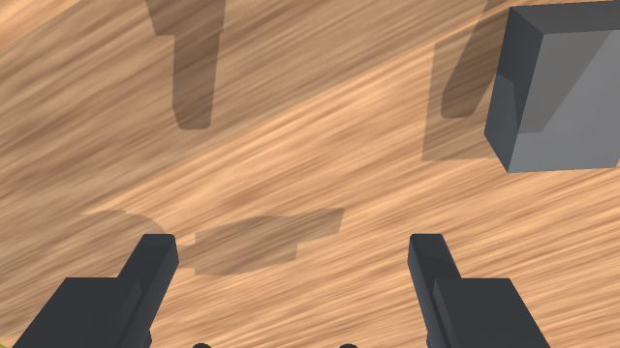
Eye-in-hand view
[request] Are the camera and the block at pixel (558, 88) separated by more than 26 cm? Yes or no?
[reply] No
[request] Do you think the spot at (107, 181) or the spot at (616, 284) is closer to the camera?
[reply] The spot at (107, 181)
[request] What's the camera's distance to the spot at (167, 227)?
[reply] Roughly 22 cm
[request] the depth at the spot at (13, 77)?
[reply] Roughly 17 cm
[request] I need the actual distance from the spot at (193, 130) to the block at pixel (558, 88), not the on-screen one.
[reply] Roughly 14 cm
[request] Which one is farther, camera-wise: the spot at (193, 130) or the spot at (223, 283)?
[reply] The spot at (223, 283)
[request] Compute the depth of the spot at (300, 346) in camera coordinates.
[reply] Roughly 28 cm
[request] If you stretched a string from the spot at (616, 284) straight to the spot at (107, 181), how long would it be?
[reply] Roughly 27 cm
